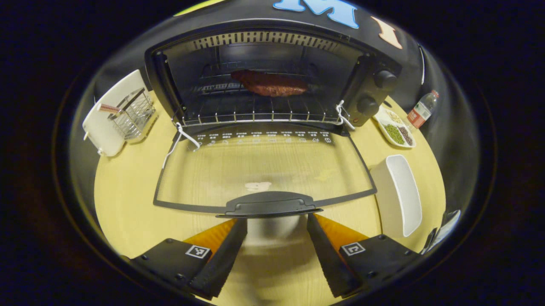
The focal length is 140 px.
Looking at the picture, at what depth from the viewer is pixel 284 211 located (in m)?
0.134

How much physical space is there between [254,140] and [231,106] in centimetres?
7.9

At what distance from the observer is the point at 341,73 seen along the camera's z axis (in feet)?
0.503

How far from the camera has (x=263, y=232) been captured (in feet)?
0.473

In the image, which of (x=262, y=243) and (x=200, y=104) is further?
(x=200, y=104)

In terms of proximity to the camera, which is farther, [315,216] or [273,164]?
[273,164]

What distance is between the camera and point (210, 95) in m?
0.219

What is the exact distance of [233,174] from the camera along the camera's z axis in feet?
0.596

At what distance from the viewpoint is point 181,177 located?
17.1 cm

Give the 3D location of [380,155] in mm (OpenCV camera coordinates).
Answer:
(227, -2, 221)

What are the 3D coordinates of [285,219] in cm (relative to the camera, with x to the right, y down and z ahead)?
(1.6, 9.1, 15.6)

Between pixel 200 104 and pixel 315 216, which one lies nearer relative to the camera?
pixel 315 216

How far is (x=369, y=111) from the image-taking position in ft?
0.556

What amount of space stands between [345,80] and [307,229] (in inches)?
9.71

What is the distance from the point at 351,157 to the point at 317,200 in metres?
0.109

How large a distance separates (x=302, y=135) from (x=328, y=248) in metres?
0.195

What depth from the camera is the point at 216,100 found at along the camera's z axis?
216 mm
